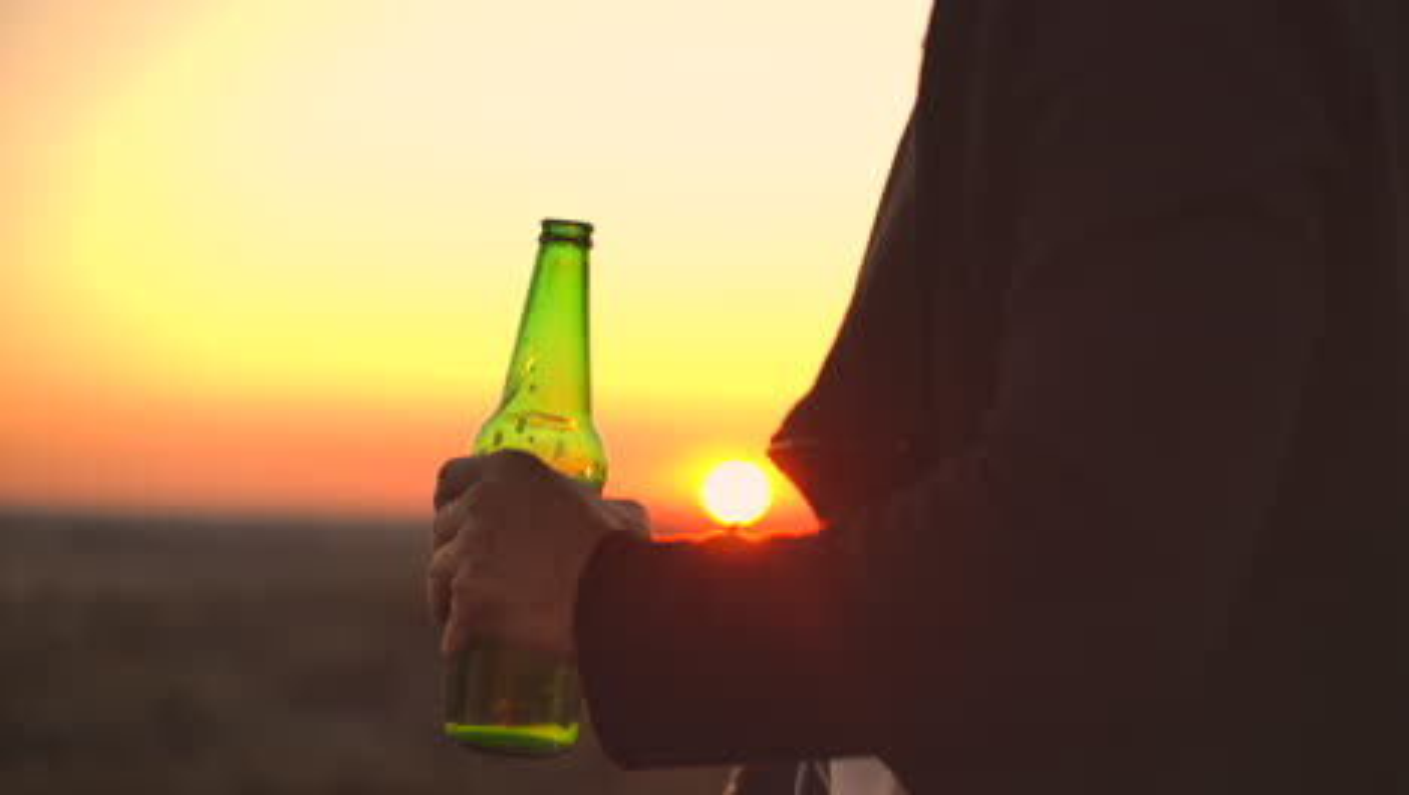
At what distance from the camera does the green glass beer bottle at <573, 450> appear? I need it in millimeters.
approximately 1293 millimeters
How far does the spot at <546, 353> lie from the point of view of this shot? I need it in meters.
approximately 1.253 meters
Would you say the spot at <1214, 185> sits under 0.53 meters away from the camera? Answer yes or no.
no
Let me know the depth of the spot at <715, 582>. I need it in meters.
approximately 0.826 meters
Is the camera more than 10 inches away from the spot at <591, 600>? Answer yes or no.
yes
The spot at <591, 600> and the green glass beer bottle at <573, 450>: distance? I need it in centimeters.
approximately 45.2 centimeters
